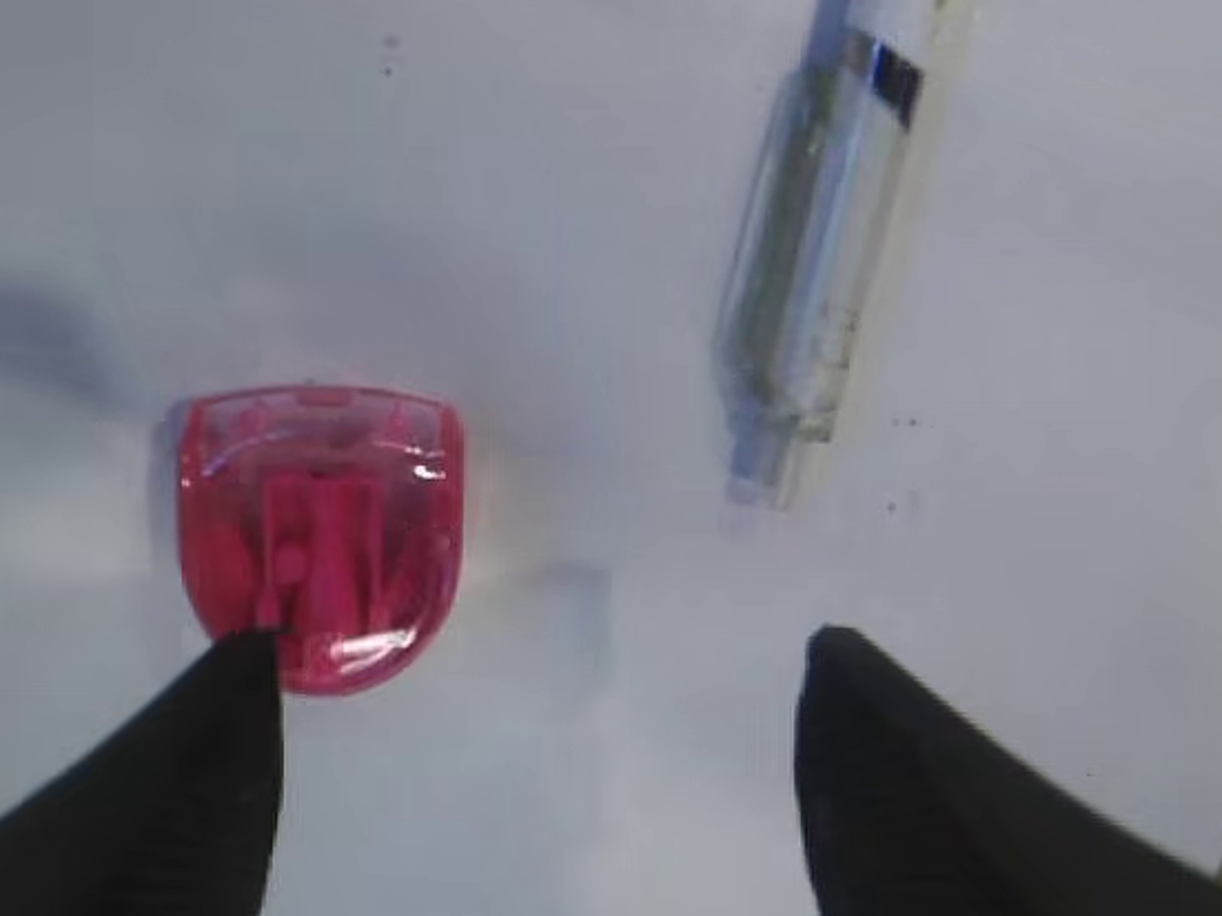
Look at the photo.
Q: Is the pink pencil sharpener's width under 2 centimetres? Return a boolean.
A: False
